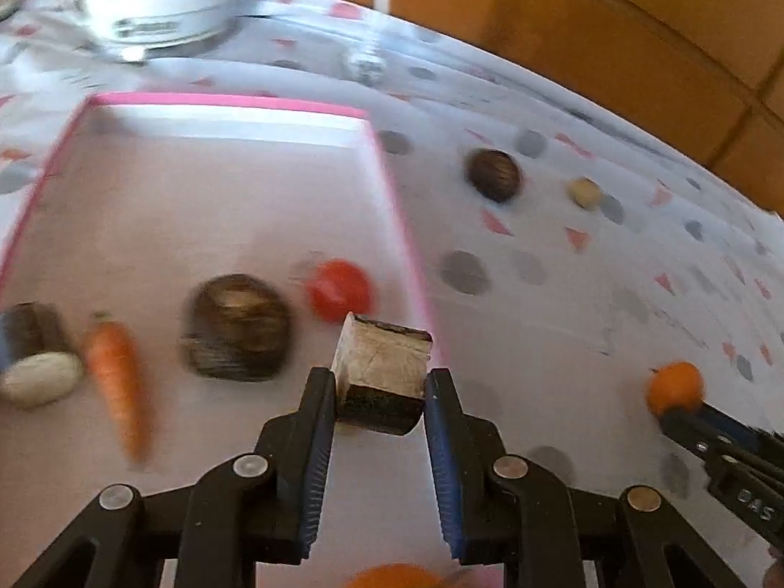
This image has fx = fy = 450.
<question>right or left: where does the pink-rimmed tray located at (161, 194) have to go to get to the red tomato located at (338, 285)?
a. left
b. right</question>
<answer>b</answer>
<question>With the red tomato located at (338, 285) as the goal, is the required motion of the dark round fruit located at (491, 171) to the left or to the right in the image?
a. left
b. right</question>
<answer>a</answer>
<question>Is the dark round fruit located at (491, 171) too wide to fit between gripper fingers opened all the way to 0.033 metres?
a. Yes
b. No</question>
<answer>a</answer>
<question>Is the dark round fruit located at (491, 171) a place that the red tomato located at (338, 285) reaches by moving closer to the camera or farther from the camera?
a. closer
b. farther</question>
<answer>b</answer>
